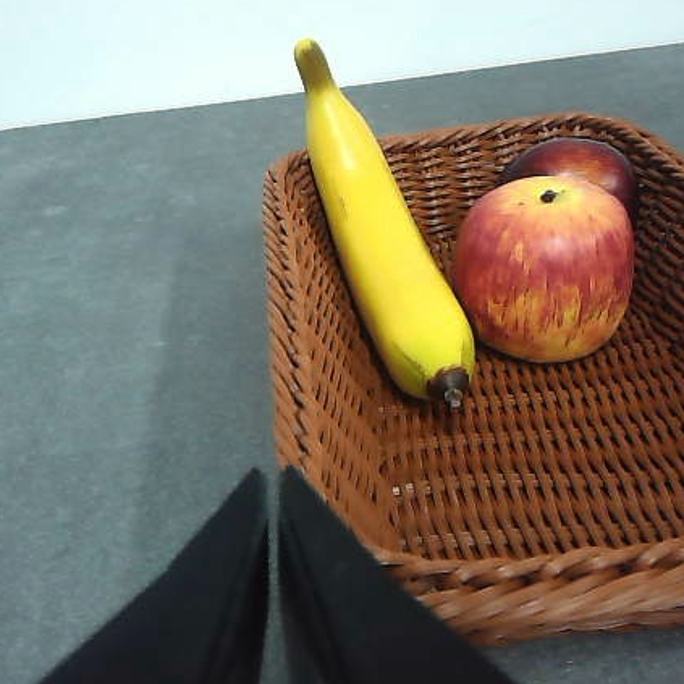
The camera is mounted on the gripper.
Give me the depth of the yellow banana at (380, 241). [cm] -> 32.2cm
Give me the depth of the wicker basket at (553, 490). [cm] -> 25.6cm
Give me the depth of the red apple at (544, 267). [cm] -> 27.7cm
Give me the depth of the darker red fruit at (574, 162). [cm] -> 32.7cm
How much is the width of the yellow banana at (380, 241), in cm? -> 3.8cm
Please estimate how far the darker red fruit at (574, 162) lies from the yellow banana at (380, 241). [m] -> 0.094m
